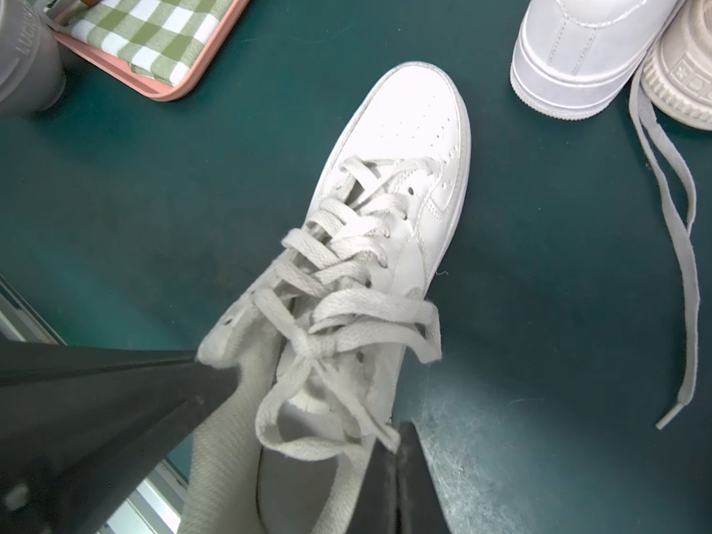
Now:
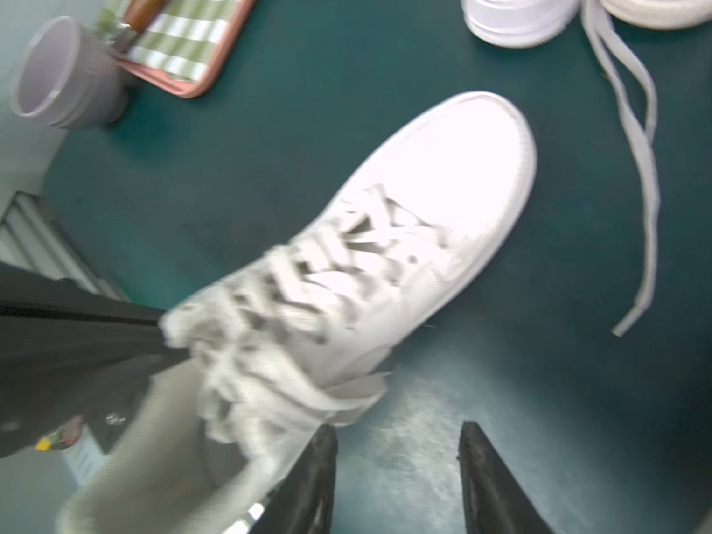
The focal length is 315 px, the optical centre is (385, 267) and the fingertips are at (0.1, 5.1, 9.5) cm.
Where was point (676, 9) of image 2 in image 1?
out of view
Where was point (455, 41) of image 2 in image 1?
[491, 94]
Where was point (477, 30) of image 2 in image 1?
[522, 93]
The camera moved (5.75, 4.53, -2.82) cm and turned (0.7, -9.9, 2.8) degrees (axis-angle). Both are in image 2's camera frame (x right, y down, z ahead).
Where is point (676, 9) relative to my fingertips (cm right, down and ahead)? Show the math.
Match in image 1: out of view, so can't triangulate
Depth by eye ≈ 17.7 cm
Right of the camera ≈ 16.5 cm
Down from the camera ≈ -13.6 cm
Offset = (right, down, depth) - fingertips = (16.5, -13.6, 17.7) - (0.1, 5.1, 9.5) = (16.4, -18.7, 8.2) cm
Would closing now pinch that exact spot? no
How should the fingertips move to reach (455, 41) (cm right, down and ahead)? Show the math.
Match in image 1: (491, 94)
Lens distortion: small
Without the rotation = (491, 94) rotated by (-0.7, 9.9, -2.8) degrees = (546, 80)
Shift in x = 546 - 455 = 91 px
Pixels from centre = 546 - 385 = 161 px
Depth = (focal length * move right - pixels from centre * move ahead) / shift = (315 * 5.75 - 161 * (-2.82)) / 91 = (1811.25 - (-454.02)) / 91 = 2265.27 / 91 = 24.9 cm
Right of the camera ≈ 5.5 cm
Down from the camera ≈ -16.7 cm
Offset = (right, down, depth) - fingertips = (5.5, -16.7, 24.9) - (0.1, 5.1, 9.5) = (5.4, -21.8, 15.4) cm
Would closing now pinch that exact spot? no
